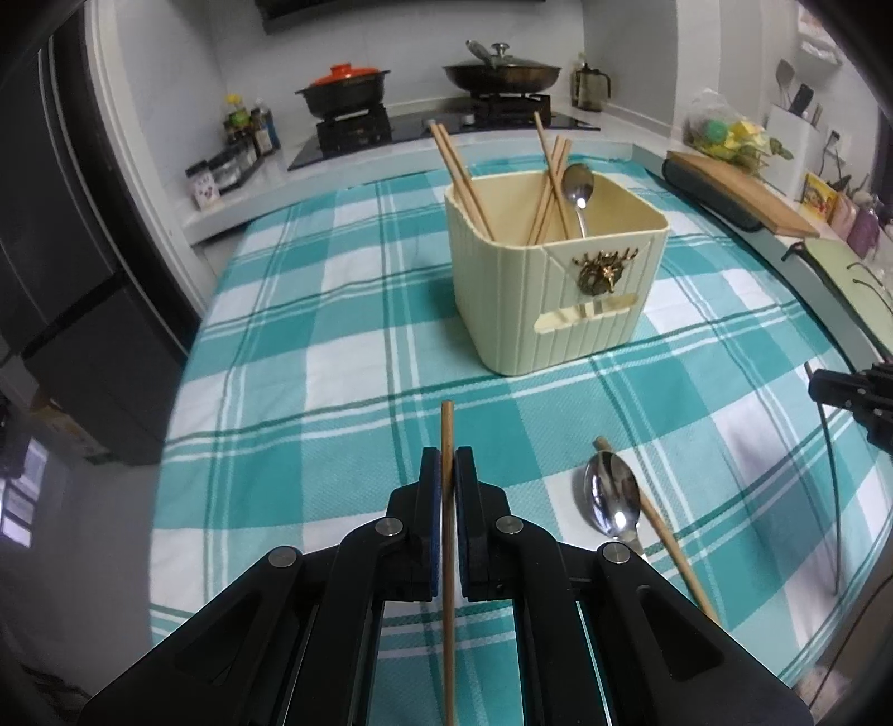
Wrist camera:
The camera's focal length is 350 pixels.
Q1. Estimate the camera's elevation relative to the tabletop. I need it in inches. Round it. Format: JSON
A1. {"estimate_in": 9}

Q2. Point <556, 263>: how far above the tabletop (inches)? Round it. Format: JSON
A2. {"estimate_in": 4}

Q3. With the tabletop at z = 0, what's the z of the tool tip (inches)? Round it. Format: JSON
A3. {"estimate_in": 4}

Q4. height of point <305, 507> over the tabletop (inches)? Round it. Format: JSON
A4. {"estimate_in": 0}

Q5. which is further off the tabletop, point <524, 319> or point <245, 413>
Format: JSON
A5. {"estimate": "point <524, 319>"}

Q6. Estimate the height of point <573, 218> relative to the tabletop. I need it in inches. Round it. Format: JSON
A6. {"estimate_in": 3}

